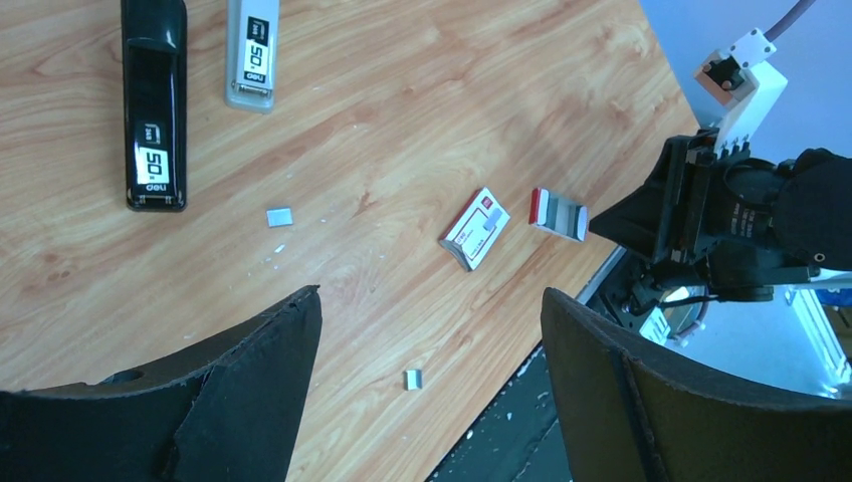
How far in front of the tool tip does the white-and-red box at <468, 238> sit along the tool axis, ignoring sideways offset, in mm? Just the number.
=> 161
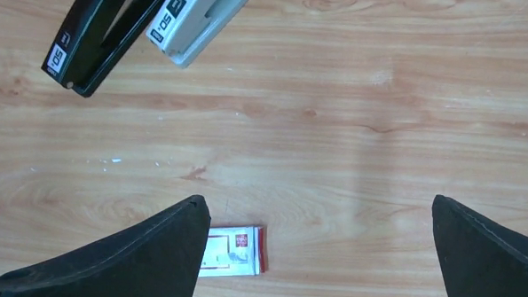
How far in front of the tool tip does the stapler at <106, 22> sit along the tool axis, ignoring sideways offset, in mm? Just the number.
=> 202
